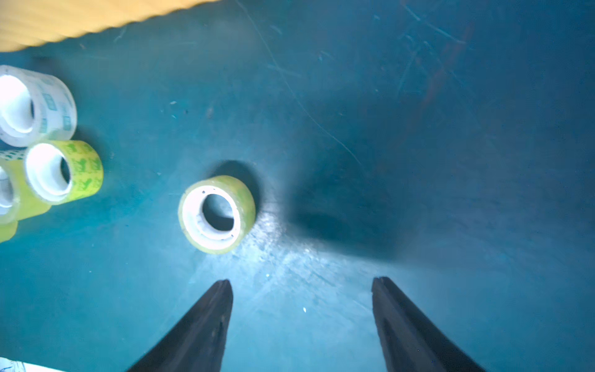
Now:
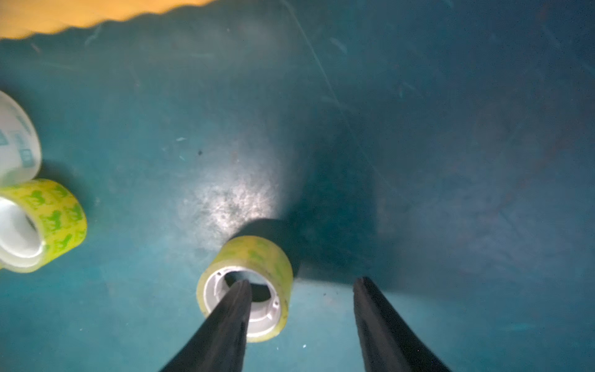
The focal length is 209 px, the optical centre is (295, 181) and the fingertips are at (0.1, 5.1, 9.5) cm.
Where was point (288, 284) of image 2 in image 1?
[251, 211]
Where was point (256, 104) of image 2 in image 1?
[225, 74]
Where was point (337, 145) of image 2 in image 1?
[280, 99]
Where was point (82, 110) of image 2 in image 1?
[108, 87]
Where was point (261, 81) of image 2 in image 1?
[228, 58]
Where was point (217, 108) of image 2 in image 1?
[198, 79]
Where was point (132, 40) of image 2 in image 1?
[146, 36]
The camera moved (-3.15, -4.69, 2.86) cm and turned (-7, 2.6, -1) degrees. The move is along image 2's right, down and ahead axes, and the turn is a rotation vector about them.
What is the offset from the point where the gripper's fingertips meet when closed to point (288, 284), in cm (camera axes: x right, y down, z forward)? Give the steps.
Match in image 1: (251, 211)
Lens distortion: small
With the camera's turn undone = (251, 211) rotated by (7, -2.6, 1) degrees = (241, 185)
Parallax in y = 185 - 284 = -99 px
Pixels from centre = 185 - 181 = 4 px
Depth = (focal length * move down - pixels from centre * move ahead) / parallax = (209 * (-4.69) - 4 * 2.86) / (-99) = (-980.21 - 11.44) / (-99) = -991.65 / (-99) = 10.0 cm
Right of the camera: about -0.4 cm
Down from the camera: about 4.6 cm
From the fingertips = (right, down, depth) - fingertips = (-0.4, 4.6, 10.0) - (0.1, 5.1, 9.5) = (-0.5, -0.5, 0.5) cm
Is that point where the fingertips would close? maybe
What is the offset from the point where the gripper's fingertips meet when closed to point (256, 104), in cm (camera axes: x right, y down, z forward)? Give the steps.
Match in image 1: (225, 74)
Lens distortion: small
With the camera's turn undone = (225, 74) rotated by (7, -2.6, 1) degrees = (211, 36)
Parallax in y = 36 - 104 = -68 px
Pixels from centre = 36 - 181 = -145 px
Depth = (focal length * move down - pixels from centre * move ahead) / parallax = (209 * (-4.69) - (-145) * 2.86) / (-68) = (-980.21 - (-414.7)) / (-68) = -565.51 / (-68) = 8.3 cm
Right of the camera: about -1.6 cm
Down from the camera: about -2.8 cm
From the fingertips = (right, down, depth) - fingertips = (-1.6, -2.8, 8.3) - (0.1, 5.1, 9.5) = (-1.7, -7.9, -1.2) cm
Is that point where the fingertips would close? no
